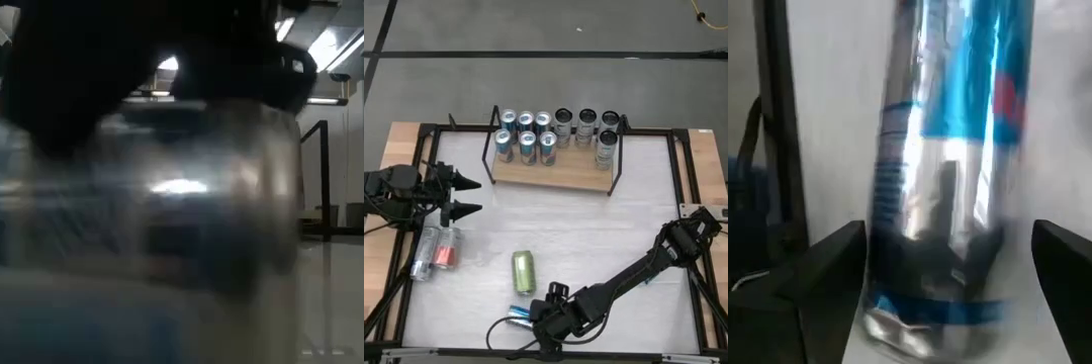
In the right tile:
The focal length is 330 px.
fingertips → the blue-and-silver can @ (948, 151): 3.4 centimetres
